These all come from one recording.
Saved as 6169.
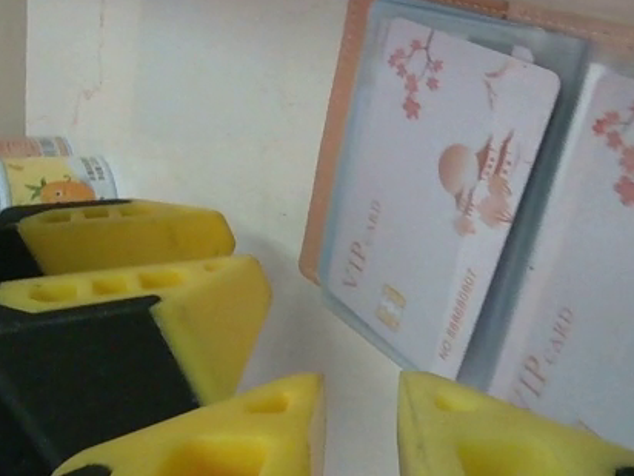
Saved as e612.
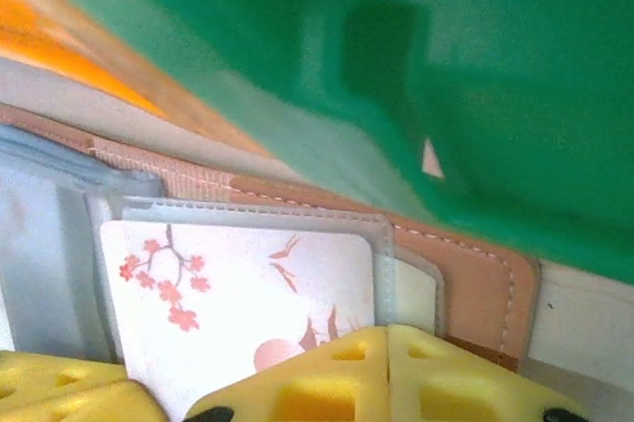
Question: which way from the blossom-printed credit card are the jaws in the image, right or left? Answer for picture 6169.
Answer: left

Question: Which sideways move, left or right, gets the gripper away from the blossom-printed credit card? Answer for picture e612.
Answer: right

